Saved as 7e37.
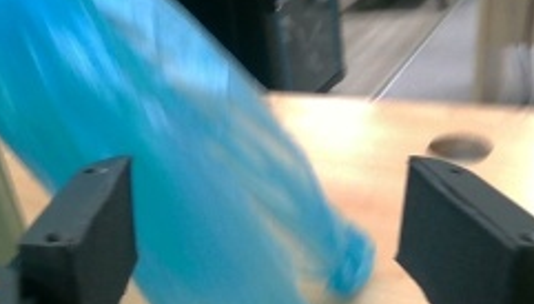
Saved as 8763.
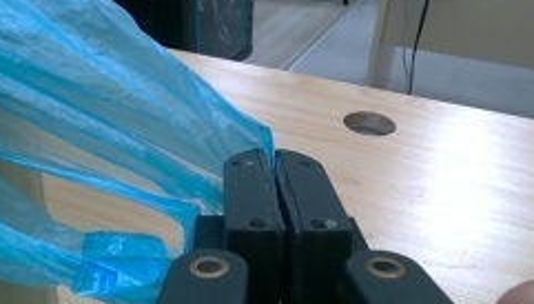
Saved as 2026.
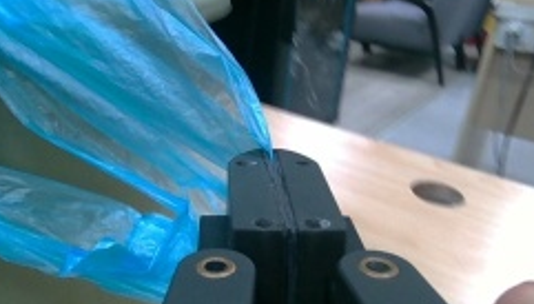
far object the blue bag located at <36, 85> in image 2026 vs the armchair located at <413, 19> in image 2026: the armchair
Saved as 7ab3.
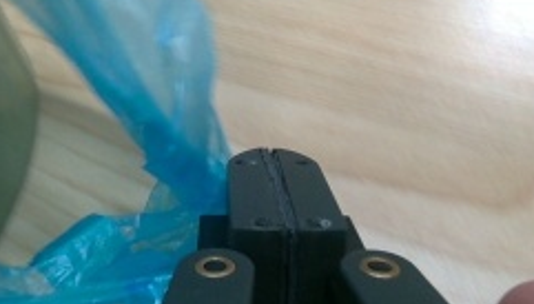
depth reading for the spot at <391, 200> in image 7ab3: 0.12 m
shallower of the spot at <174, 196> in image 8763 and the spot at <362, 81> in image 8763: the spot at <174, 196> in image 8763
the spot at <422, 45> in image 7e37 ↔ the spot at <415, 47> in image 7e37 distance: 0.04 m
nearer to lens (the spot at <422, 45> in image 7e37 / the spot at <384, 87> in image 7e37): the spot at <384, 87> in image 7e37
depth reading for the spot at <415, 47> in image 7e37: 2.59 m
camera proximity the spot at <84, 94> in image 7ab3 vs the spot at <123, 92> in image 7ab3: the spot at <123, 92> in image 7ab3
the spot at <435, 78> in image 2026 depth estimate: 3.43 m
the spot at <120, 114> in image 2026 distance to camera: 0.12 m
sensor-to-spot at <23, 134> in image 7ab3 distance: 0.13 m
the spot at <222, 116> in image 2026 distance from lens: 0.13 m
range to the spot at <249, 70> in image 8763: 0.58 m
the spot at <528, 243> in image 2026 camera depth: 0.42 m
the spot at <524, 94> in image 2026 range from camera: 1.50 m
